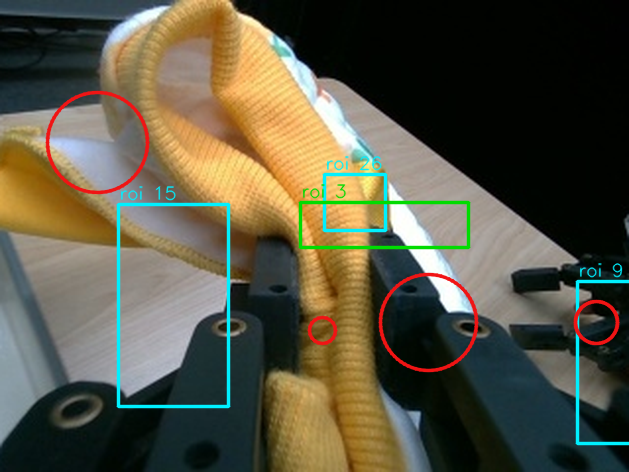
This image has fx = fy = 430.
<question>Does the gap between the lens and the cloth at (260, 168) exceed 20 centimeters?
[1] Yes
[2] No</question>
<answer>[2] No</answer>
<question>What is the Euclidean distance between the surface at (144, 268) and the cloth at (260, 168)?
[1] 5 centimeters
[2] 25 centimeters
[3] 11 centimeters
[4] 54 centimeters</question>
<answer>[2] 25 centimeters</answer>
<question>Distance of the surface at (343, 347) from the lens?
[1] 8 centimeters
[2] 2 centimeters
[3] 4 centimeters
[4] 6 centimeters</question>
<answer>[1] 8 centimeters</answer>
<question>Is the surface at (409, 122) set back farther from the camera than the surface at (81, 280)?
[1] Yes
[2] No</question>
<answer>[1] Yes</answer>
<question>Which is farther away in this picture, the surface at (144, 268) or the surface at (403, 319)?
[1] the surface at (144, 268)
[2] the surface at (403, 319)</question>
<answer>[1] the surface at (144, 268)</answer>
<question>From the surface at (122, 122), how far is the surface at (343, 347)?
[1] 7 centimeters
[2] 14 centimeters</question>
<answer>[1] 7 centimeters</answer>
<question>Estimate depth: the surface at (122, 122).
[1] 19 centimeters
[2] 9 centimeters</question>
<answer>[2] 9 centimeters</answer>
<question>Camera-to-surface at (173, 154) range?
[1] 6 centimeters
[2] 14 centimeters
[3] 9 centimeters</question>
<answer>[3] 9 centimeters</answer>
